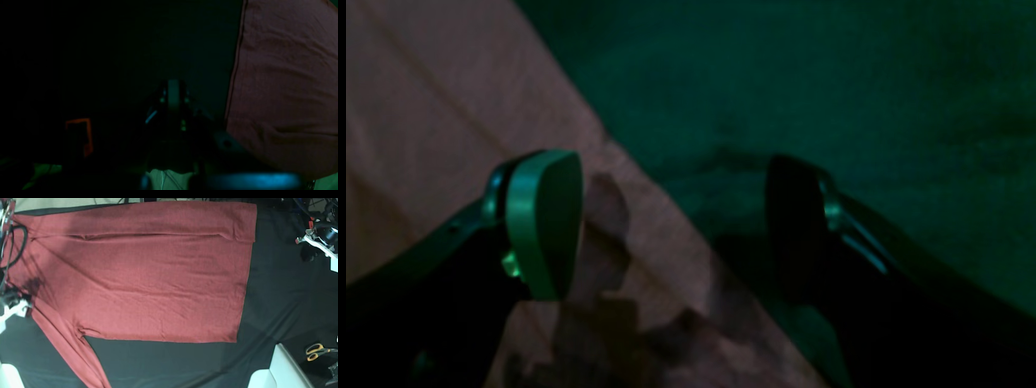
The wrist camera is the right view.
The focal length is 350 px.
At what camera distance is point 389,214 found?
0.468 ft

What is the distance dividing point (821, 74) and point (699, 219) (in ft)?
0.24

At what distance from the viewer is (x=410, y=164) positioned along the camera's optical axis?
14.3cm

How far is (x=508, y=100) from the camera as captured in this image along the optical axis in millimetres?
142

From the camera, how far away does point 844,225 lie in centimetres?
7.5

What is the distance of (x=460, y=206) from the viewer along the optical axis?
0.464 feet

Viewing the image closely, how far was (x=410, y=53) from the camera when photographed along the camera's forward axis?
0.470ft

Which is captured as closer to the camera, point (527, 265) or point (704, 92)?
point (527, 265)

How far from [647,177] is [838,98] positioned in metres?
0.08

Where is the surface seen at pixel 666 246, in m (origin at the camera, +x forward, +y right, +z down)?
(0.138, -0.010, 0.021)

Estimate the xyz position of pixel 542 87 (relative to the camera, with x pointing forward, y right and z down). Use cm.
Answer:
(14.2, -6.2, -4.4)

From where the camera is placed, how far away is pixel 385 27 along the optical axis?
0.471ft

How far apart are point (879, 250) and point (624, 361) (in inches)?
4.35

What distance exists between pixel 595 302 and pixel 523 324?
0.03 metres

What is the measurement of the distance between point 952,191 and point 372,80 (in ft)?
0.79

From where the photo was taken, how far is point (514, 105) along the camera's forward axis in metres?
0.14

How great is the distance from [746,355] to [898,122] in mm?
106

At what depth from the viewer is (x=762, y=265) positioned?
13.7 centimetres

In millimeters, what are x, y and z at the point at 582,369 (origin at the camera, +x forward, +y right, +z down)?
(138, -45, 73)

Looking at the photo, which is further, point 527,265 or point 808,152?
point 808,152
